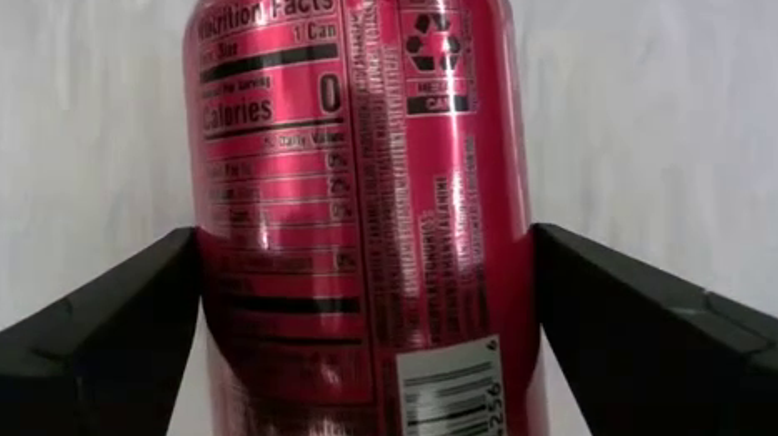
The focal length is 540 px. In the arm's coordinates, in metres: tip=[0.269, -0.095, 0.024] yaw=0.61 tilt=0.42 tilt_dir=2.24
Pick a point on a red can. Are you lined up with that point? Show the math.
Red can: at (355, 187)
Spot straight below the gripper: (364, 257)
Error right in the image ≈ -0.004 m
Error up in the image ≈ 0.014 m
Image right, in the arm's axes = (cos(yaw), sin(yaw)) = (cos(0.61), sin(0.61)) = (0.820, 0.573)
Image up, in the arm's axes = (-sin(yaw), cos(yaw)) = (-0.573, 0.820)
Move = error right · image right + error up · image up = -0.004 · (0.820, 0.573) + 0.014 · (-0.573, 0.820) = (-0.011, 0.009) m
Target = tip + move = (0.269, -0.095) + (-0.011, 0.009) = (0.258, -0.086) m
Distance to move = √((-0.011)² + 0.009²) = 0.014 m
Lined up (within 0.02 m)? 0.014 < 0.02, so yes
